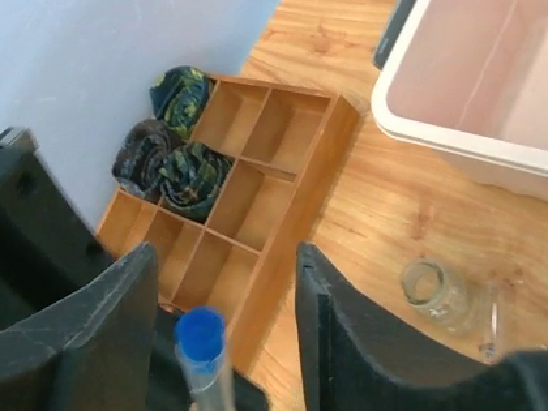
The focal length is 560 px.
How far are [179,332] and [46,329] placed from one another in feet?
0.217

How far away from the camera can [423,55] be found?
0.410 m

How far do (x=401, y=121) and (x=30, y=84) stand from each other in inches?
16.24

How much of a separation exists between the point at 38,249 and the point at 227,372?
69 millimetres

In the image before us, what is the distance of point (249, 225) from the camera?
606 millimetres

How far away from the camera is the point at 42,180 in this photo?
0.173 metres

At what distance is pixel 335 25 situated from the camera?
0.647 m

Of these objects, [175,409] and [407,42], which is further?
[407,42]

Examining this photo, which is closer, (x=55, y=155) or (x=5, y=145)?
(x=5, y=145)

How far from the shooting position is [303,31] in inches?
26.62

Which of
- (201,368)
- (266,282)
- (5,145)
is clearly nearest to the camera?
(201,368)

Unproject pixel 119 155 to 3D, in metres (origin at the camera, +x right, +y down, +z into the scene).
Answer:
(-0.189, -0.061, 0.674)

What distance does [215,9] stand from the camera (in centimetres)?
71.9

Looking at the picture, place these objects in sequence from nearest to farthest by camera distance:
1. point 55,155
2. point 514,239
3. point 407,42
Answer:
point 407,42 < point 514,239 < point 55,155

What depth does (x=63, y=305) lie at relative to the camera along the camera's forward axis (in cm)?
9.9

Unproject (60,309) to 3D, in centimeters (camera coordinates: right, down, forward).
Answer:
(-3.7, 1.8, 9.7)

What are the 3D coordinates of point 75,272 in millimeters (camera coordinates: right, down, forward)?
(-64, 21, 177)

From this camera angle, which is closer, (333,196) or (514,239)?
(514,239)

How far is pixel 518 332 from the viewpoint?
42.8cm

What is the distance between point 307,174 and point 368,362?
0.470 metres

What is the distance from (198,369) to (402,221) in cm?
38.6

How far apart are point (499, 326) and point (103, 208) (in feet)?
1.567

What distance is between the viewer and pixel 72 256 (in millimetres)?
177
